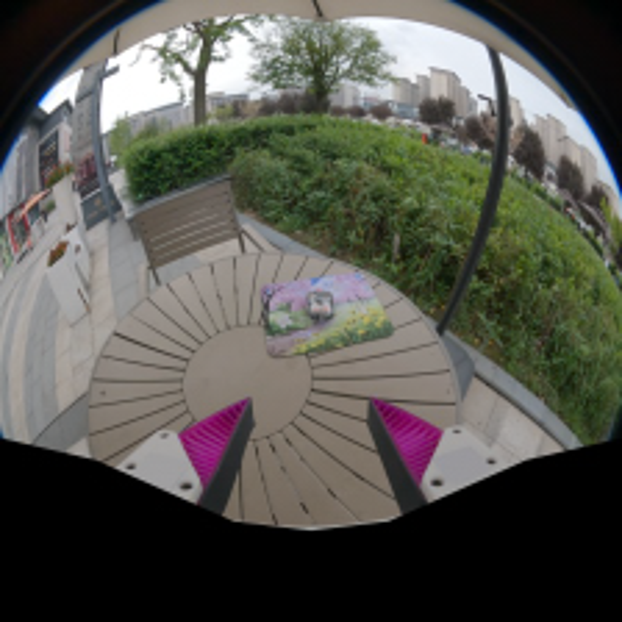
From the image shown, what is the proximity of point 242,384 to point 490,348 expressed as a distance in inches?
63.92

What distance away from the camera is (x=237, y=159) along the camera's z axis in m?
2.49

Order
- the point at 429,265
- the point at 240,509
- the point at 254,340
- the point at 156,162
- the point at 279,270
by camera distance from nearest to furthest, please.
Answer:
the point at 240,509 < the point at 254,340 < the point at 279,270 < the point at 429,265 < the point at 156,162

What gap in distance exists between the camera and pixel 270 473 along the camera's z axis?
1.016 ft

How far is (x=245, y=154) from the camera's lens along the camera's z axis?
95.78 inches

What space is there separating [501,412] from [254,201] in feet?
10.19

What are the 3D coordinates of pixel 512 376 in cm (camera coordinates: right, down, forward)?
(140.8, 46.4, 119.7)

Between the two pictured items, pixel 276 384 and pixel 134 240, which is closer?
pixel 276 384

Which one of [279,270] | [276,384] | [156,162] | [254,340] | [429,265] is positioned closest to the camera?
[276,384]

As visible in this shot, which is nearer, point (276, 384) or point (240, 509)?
point (240, 509)

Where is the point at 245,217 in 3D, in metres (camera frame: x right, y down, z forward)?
(-0.770, -1.082, 2.643)

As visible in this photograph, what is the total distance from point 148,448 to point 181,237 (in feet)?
3.72

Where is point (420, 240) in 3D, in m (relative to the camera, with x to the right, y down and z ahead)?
(0.752, -0.481, 1.506)

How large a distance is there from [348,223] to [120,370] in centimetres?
190.2

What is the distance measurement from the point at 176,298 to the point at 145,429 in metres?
0.36

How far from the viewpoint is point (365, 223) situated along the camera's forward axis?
1.82 metres

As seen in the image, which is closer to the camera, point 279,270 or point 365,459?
point 365,459

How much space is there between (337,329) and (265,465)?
30.6cm

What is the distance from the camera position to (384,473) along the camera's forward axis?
304mm

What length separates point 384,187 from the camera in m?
1.67

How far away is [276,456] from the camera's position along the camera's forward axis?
1.088ft

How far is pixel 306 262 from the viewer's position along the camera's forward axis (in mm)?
682

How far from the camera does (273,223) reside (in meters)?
2.49
